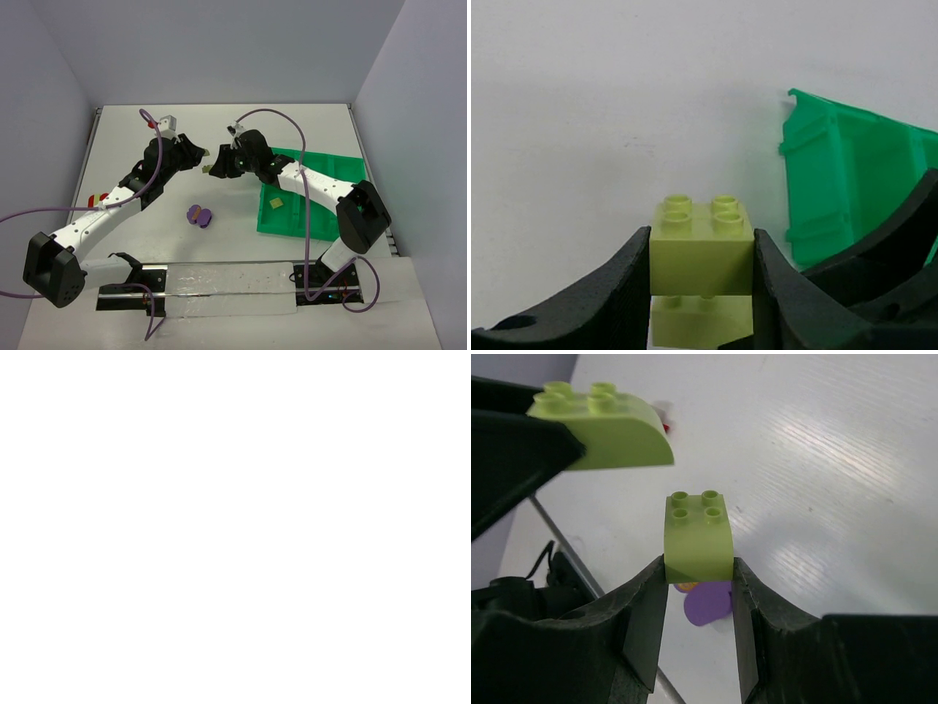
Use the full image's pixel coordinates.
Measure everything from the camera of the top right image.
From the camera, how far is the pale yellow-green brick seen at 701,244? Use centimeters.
13.0
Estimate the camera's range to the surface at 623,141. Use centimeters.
37.6
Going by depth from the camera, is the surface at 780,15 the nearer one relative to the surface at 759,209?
Nope.
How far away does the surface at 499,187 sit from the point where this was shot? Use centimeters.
32.0
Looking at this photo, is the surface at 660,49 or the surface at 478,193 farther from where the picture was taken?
surface at 660,49
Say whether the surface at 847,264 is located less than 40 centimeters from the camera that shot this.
Yep.
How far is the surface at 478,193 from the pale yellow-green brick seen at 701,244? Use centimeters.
23.8
